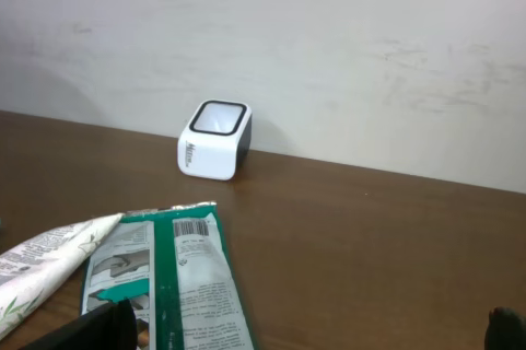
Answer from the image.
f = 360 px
**Suppose the teal packet located at 158,266 and a cup placed at the exact middle of the image trade positions. Which way does the cup travel, left or right?**
left

**Is the pixel column number of the teal packet located at 158,266 lower than that of the image's centre column?**
yes

